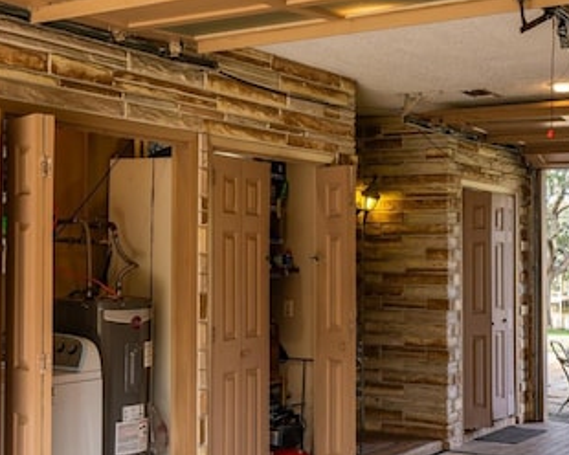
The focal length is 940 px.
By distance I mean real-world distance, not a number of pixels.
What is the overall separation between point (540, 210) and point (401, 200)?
2.20 m

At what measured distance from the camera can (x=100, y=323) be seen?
195 inches

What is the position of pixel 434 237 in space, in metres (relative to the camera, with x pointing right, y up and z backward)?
(1.31, -0.09, -8.21)

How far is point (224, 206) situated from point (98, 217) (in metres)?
0.78

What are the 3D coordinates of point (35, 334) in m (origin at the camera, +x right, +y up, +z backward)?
(-1.06, -0.46, -4.04)

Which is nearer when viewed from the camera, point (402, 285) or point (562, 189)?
point (402, 285)

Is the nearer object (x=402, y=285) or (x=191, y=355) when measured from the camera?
(x=191, y=355)

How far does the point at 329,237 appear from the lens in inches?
252

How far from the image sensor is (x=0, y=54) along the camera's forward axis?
423 centimetres

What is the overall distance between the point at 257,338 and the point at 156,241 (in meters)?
0.94

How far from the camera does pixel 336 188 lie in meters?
6.40

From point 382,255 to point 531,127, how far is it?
5.65 feet

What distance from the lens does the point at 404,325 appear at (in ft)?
27.3

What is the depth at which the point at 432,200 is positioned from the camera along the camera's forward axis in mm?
8247

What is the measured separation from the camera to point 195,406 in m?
5.26

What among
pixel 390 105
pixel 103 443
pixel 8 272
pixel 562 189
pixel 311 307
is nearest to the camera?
pixel 8 272

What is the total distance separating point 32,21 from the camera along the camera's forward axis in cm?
430

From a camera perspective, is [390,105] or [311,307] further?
[390,105]

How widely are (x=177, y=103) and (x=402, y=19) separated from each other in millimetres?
1433

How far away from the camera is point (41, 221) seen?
4047 mm

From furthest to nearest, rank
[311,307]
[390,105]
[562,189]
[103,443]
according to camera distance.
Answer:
[562,189] > [390,105] > [311,307] > [103,443]

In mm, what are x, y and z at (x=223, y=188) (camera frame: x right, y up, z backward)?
(-363, 233, -5576)

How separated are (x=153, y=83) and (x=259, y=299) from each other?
62.6 inches
